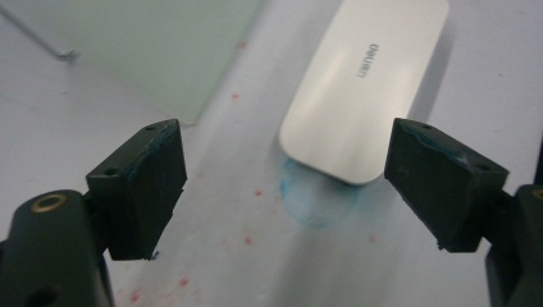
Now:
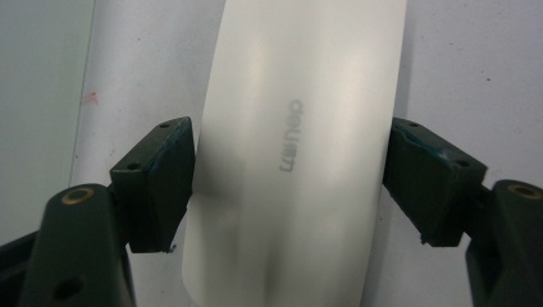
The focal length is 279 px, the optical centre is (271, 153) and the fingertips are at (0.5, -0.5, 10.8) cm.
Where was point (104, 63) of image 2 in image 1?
[256, 29]
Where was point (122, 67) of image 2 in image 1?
[266, 33]
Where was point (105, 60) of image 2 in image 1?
[258, 28]
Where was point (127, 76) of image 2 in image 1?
[268, 38]
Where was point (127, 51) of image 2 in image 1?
[272, 26]
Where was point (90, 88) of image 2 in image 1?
[243, 41]
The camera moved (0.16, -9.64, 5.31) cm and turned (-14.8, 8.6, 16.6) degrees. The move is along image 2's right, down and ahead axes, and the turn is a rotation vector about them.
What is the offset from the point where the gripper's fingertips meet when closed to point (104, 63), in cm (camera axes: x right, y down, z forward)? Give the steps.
In image 1: (256, 29)
Lens distortion: small
Without the rotation = (256, 29) rotated by (14.8, -8.6, -16.6) degrees = (153, -57)
Parallax in y = -57 - 63 = -120 px
Pixels from centre = -57 - 153 = -210 px
Depth = (focal length × move down - pixels from centre × move ahead) / parallax = (279 × (-9.64) - (-210) × 5.31) / (-120) = (-2689.56 - (-1115.1)) / (-120) = -1574.46 / (-120) = 13.1 cm
Right of the camera = (x - centre x) × depth / focal length = (104 - 271) × 13.1 / 279 = -7.8 cm
Down from the camera = (y - centre y) × depth / focal length = (63 - 153) × 13.1 / 279 = -4.2 cm
From the fingertips = (right, down, depth) - fingertips = (-7.8, -4.2, 13.1) - (0.5, -0.5, 10.8) = (-8.3, -3.7, 2.3) cm
Between the fingers? no
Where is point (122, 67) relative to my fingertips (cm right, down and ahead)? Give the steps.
In image 1: (266, 33)
Lens distortion: small
Without the rotation = (266, 33) rotated by (14.8, -8.6, -16.6) degrees = (167, -54)
Parallax in y = -54 - 67 = -121 px
Pixels from centre = -54 - 153 = -207 px
Depth = (focal length × move down - pixels from centre × move ahead) / parallax = (279 × (-9.64) - (-207) × 5.31) / (-121) = (-2689.56 - (-1099.17)) / (-121) = -1590.39 / (-121) = 13.1 cm
Right of the camera = (x - centre x) × depth / focal length = (122 - 271) × 13.1 / 279 = -7.0 cm
Down from the camera = (y - centre y) × depth / focal length = (67 - 153) × 13.1 / 279 = -4.0 cm
From the fingertips = (right, down, depth) - fingertips = (-7.0, -4.0, 13.1) - (0.5, -0.5, 10.8) = (-7.5, -3.5, 2.3) cm
Between the fingers? no
